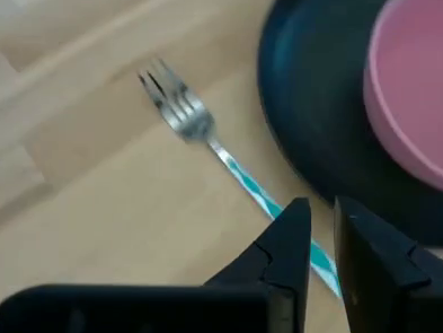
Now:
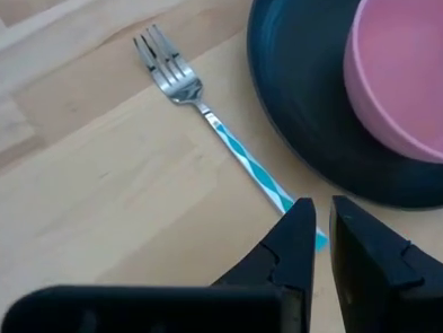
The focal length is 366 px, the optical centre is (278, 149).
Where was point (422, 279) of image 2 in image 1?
on the gripper
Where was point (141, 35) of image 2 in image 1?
[147, 71]
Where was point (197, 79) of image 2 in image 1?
[207, 113]
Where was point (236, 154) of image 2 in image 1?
[250, 192]
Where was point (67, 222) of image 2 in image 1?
[74, 273]
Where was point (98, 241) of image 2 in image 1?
hidden
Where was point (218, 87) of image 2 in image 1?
[229, 122]
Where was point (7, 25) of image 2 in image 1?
[18, 70]
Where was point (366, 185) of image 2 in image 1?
[396, 222]
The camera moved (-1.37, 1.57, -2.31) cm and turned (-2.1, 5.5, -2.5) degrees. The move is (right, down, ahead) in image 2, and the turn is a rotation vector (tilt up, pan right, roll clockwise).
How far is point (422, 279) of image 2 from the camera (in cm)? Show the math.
Same point in image 1: it moves with the camera, so can't triangulate
Depth by eye ≈ 5.9 cm
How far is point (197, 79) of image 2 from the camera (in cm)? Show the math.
Same point in image 1: (207, 113)
Lens distortion: small
With the camera's turn undone = (207, 113) rotated by (2.1, -5.5, 2.5) degrees = (171, 94)
Disparity in x = 171 − 197 = -26 px
Pixels from centre = 171 − 278 = -107 px
Depth = (focal length × move right − pixels from centre × move ahead) ÷ disparity = (366 × (-1.37) − (-107) × (-2.31)) ÷ (-26) = (-501.42 − 247.17) ÷ (-26) = -748.59 ÷ (-26) = 28.8 cm
